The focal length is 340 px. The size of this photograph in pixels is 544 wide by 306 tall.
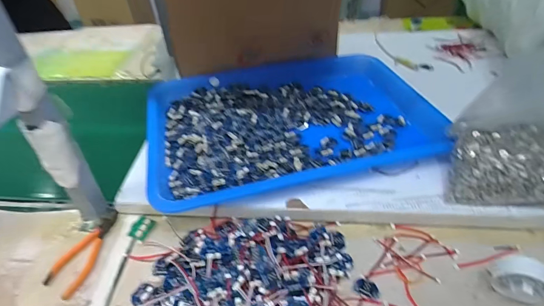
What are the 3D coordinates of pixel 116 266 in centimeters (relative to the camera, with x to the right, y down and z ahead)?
(-21.4, 15.5, 46.1)

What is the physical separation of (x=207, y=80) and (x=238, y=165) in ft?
0.806

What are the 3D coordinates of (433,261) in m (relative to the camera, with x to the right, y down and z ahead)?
(0.202, 0.136, 0.447)

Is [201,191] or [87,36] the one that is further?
[87,36]

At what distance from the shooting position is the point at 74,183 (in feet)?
1.518

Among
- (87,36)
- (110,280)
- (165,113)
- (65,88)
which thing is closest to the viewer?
(110,280)

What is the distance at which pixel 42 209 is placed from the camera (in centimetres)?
54.6

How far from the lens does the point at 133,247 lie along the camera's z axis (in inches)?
18.96

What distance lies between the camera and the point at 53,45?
1.033 m

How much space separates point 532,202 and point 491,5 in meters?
0.613

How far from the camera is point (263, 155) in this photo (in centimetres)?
55.7

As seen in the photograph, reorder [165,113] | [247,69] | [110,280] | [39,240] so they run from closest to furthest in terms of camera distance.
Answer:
[110,280] < [39,240] < [165,113] < [247,69]

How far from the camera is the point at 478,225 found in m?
0.473

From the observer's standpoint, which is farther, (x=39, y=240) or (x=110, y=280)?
(x=39, y=240)

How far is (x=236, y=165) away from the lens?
53.7 cm

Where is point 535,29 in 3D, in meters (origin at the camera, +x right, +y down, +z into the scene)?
(0.477, -0.225, 0.645)

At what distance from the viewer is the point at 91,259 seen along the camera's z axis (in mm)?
471

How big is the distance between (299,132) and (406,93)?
0.226 metres

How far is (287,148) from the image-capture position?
1.853 feet

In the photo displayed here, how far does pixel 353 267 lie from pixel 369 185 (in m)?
0.128

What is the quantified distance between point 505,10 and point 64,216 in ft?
3.170

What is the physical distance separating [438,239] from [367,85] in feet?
1.179

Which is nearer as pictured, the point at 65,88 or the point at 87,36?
the point at 65,88
